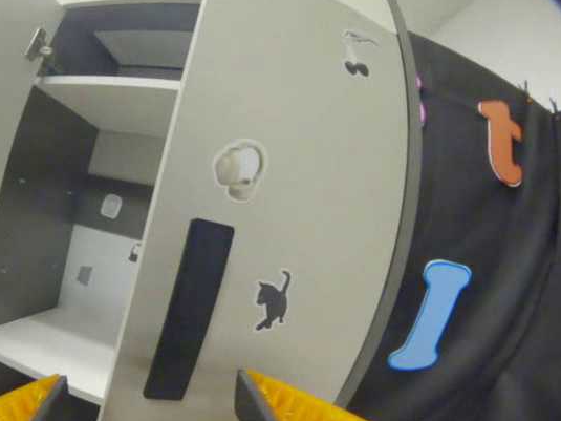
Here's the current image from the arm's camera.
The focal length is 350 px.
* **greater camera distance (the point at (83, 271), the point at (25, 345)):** point at (83, 271)
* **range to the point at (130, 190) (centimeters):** 62
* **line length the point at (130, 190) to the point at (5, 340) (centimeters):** 41
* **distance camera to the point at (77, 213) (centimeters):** 59
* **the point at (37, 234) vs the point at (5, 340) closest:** point at (5, 340)
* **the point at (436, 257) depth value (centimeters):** 74
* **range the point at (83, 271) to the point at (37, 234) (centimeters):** 17
